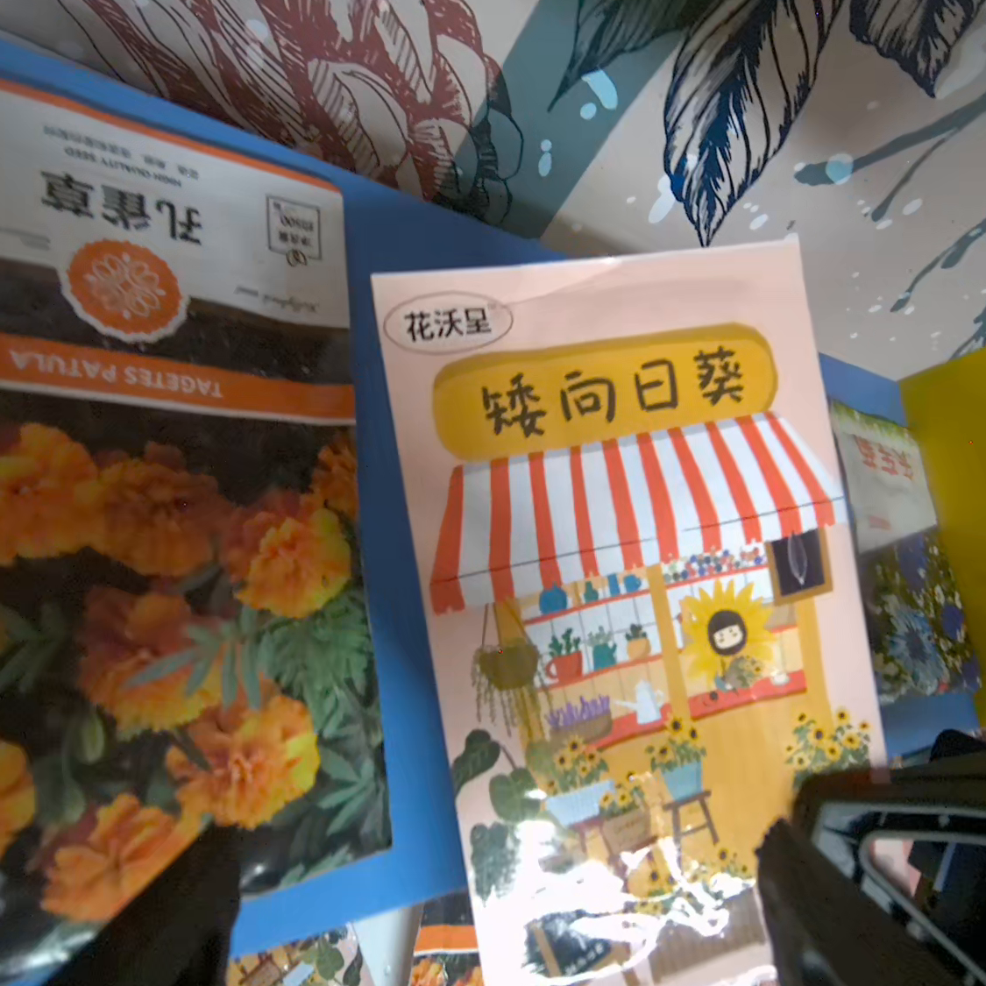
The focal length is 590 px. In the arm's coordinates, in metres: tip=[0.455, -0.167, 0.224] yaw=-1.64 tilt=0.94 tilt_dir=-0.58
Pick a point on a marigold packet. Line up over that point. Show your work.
Marigold packet: at (60, 547)
Going straight down, the gripper lands at: (362, 805)
Gap right in the image ≈ -0.069 m
Gap up in the image ≈ 0.050 m
Image right, in the arm's axes = (cos(yaw), sin(yaw)) = (cos(-1.64), sin(-1.64)) = (-0.069, -0.998)
Image up, in the arm's axes = (-sin(yaw), cos(yaw)) = (0.998, -0.069)
Move = gap right × image right + gap up × image up = -0.069 × (-0.069, -0.998) + 0.050 × (0.998, -0.069) = (0.055, 0.065) m
Target = tip + move = (0.455, -0.167) + (0.055, 0.065) = (0.510, -0.102) m
Distance to move = √(0.055² + 0.065²) = 0.085 m
Lined up before the move (within 0.02 m)? 0.085 ≥ 0.02, so no
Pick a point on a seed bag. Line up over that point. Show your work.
Seed bag: at (625, 591)
Going straight down, the gripper lands at: (362, 805)
Gap right in the image ≈ 0.044 m
Gap up in the image ≈ 0.045 m
Image right, in the arm's axes = (cos(yaw), sin(yaw)) = (cos(-1.64), sin(-1.64)) = (-0.069, -0.998)
Image up, in the arm's axes = (-sin(yaw), cos(yaw)) = (0.998, -0.069)
Move = gap right × image right + gap up × image up = 0.044 × (-0.069, -0.998) + 0.045 × (0.998, -0.069) = (0.042, -0.047) m
Target = tip + move = (0.455, -0.167) + (0.042, -0.047) = (0.497, -0.214) m
Distance to move = √(0.042² + (-0.047)²) = 0.063 m
Lined up before the move (within 0.02 m)? 0.063 ≥ 0.02, so no
